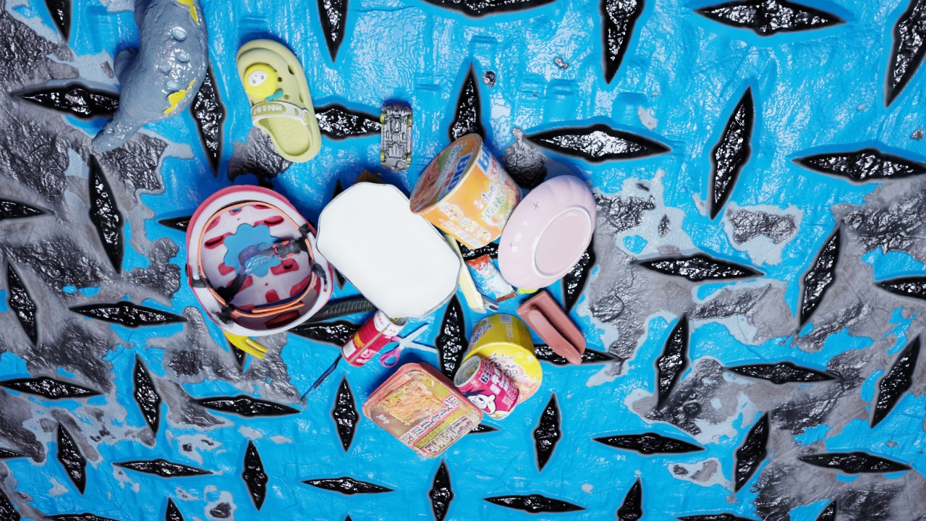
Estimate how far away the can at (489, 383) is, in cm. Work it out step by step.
Edges: (461, 365), (513, 408)
True span across the view ≈ 11.1 cm
Apparent span = √((513 − 461)² + (408 − 365)²) = 67 px
Focal length ≈ 660 px
Distance = focal length × true span / apparent span = 660 × 11.1 / 67 = 109.3 cm
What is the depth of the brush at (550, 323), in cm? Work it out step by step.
Edges: (523, 303), (581, 363)
True span across the view ≈ 14.4 cm
Apparent span = √((581 − 523)² + (363 − 303)²) = 83 px
Distance = focal length × true span / apparent span = 660 × 14.4 / 83 = 114.5 cm
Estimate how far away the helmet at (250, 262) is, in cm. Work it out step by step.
Edges: (253, 185), (253, 337)
True span across the view ≈ 24.3 cm
Apparent span = 337 − 185 = 152 px
Distance = focal length × true span / apparent span = 660 × 24.3 / 152 = 105.5 cm
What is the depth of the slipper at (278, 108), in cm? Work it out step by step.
Edges: (263, 39), (297, 162)
True span across the view ≈ 18.8 cm
Apparent span = √((297 − 263)² + (162 − 39)²) = 128 px
Distance = focal length × true span / apparent span = 660 × 18.8 / 128 = 96.9 cm
